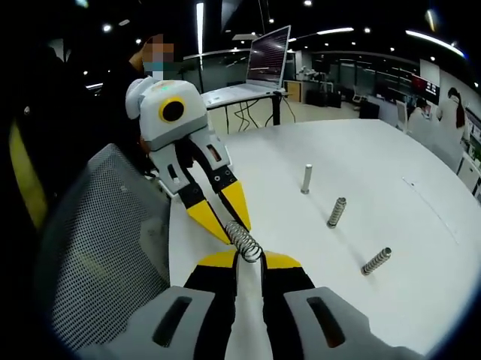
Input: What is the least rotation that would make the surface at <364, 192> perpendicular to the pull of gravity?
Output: 0°.
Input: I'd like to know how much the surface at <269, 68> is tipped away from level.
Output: 77°.
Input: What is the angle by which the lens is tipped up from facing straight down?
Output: 53°.
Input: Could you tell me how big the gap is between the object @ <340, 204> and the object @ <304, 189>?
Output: 7 cm.
